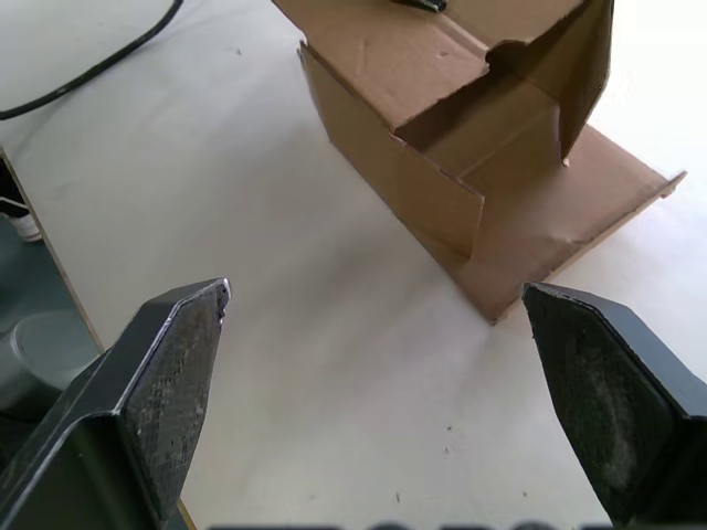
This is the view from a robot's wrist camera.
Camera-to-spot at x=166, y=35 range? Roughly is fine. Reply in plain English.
That's 12 in.
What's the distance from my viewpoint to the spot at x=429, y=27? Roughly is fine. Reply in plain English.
Maybe 7 in.
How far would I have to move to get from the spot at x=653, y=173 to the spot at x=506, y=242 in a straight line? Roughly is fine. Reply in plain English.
My estimate is 3 in.
